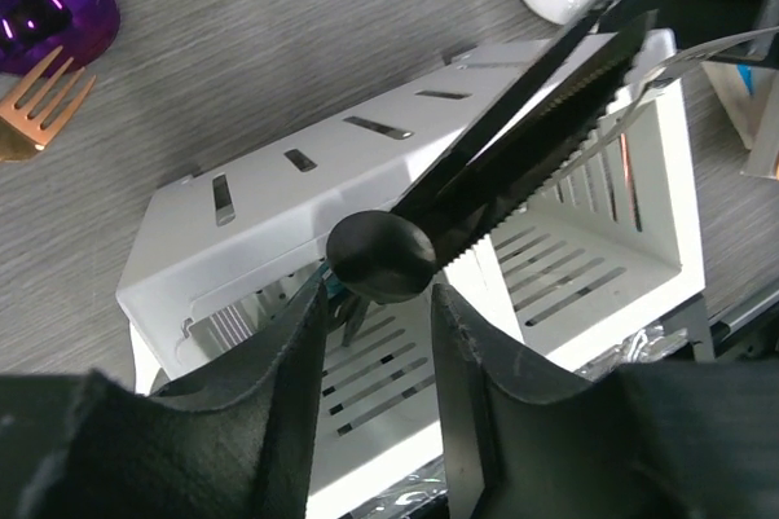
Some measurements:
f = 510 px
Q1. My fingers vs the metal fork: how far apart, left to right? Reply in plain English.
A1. The off-center distance of the metal fork from the gripper centerline is 6.2 inches to the left.

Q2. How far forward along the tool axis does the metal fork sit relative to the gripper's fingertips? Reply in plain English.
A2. The remaining forward travel before the fingers are even with the metal fork is 3.4 inches.

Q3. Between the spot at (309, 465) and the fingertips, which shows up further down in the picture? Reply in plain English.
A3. In the picture, the spot at (309, 465) appears further down.

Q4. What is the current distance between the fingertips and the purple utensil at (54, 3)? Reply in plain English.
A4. The purple utensil at (54, 3) sits 6.6 inches from the gripper's fingertips.

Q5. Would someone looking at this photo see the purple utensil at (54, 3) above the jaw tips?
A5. Yes.

